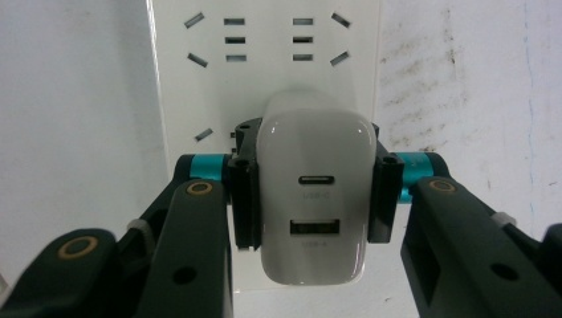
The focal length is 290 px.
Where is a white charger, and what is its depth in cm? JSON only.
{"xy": [317, 137], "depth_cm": 8.0}
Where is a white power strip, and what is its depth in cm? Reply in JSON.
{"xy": [243, 49], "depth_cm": 10.7}
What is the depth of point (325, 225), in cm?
8.8
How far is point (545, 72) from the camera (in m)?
0.148
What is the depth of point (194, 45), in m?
0.106
